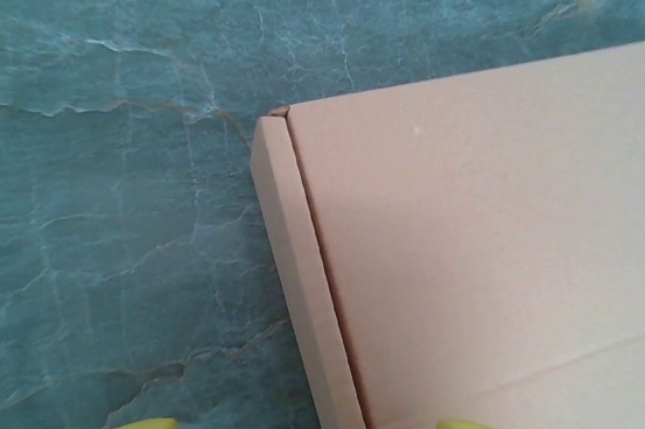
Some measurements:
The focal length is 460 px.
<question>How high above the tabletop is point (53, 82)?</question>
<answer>0.0 centimeters</answer>
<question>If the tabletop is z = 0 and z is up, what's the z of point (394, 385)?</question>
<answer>5.1 centimeters</answer>
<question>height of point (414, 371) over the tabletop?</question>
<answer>5.1 centimeters</answer>
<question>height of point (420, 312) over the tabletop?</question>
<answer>5.0 centimeters</answer>
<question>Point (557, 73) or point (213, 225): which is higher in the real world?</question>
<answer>point (557, 73)</answer>
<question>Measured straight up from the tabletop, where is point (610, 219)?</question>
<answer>3.9 centimeters</answer>
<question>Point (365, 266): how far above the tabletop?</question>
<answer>5.0 centimeters</answer>
